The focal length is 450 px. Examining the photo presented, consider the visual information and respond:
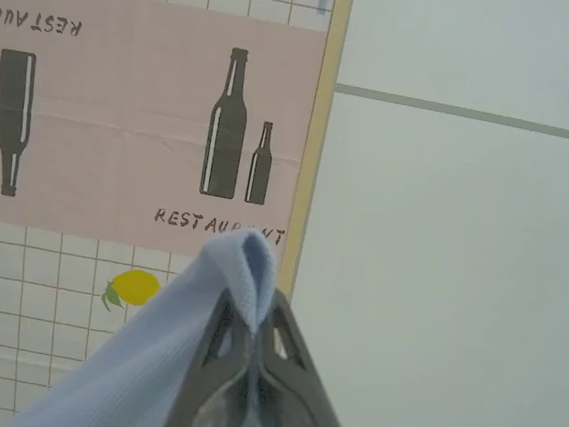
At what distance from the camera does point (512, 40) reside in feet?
2.515

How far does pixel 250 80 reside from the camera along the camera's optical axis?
571 mm

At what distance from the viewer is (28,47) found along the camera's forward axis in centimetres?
54.1

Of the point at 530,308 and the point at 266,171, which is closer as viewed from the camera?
the point at 266,171

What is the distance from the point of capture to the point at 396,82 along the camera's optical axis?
756mm

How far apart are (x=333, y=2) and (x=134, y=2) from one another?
9.45 inches

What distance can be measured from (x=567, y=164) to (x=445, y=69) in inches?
10.30

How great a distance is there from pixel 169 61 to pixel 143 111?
6.8cm

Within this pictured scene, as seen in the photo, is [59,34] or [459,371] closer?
[59,34]

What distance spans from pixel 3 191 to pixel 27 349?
222 millimetres

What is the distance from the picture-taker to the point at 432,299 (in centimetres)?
80.4

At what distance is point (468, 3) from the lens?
2.471 ft

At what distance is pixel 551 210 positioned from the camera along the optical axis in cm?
80.4

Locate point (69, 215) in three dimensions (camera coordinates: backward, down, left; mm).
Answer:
(-567, 2, 282)

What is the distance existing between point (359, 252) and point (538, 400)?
0.443m

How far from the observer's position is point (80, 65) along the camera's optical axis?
54.9 centimetres

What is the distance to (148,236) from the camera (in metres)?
0.578

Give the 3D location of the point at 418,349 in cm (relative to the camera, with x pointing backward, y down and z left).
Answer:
(-81.2, 24.4, -23.7)

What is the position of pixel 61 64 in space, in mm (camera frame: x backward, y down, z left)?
(-547, -185, 276)

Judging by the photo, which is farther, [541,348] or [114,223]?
[541,348]

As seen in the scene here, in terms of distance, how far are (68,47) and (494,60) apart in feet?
2.082
